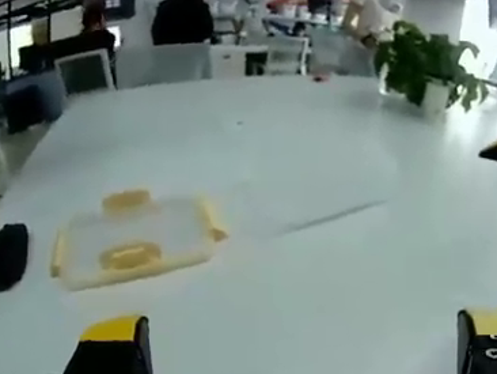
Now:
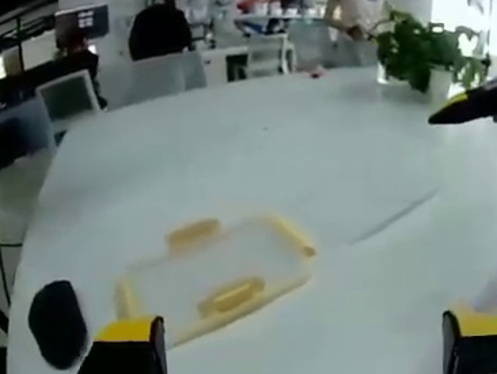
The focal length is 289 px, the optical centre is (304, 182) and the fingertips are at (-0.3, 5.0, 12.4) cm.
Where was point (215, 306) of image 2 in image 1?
[113, 262]
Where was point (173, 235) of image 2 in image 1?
[108, 199]
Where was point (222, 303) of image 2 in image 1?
[118, 260]
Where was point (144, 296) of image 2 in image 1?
[76, 248]
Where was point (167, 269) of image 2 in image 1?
[100, 229]
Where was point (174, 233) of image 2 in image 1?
[110, 197]
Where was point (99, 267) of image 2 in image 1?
[53, 218]
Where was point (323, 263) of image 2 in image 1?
[231, 247]
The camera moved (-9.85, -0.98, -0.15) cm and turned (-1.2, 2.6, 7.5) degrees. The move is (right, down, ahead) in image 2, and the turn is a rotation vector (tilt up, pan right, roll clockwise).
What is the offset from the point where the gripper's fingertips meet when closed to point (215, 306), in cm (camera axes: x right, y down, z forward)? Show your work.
Match in image 1: (113, 262)
Lens distortion: too large to triangulate
Estimated depth ≈ 20.4 cm
Right of the camera ≈ -7.0 cm
Down from the camera ≈ 9.7 cm
Offset = (right, down, depth) - fingertips = (-7.0, 9.7, 20.4) - (-0.3, 5.0, 12.4) = (-6.7, 4.7, 8.0) cm
Between the fingers? no
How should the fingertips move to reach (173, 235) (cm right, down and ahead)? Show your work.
Match in image 1: (108, 199)
Lens distortion: too large to triangulate
Estimated depth ≈ 26.6 cm
Right of the camera ≈ -13.2 cm
Down from the camera ≈ 5.3 cm
Offset = (right, down, depth) - fingertips = (-13.2, 5.3, 26.6) - (-0.3, 5.0, 12.4) = (-12.9, 0.3, 14.2) cm
Between the fingers? no
